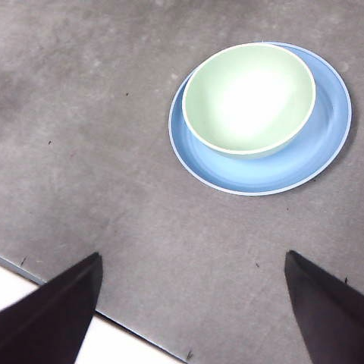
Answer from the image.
* **L/R offset to the green bowl near (249, 99):** right 2.7 in
* **fingertip plane to the green bowl near (249, 99):** 12.7 in
* **the green bowl near (249, 99) above/below tool axis (wrist cam):** up 0.5 in
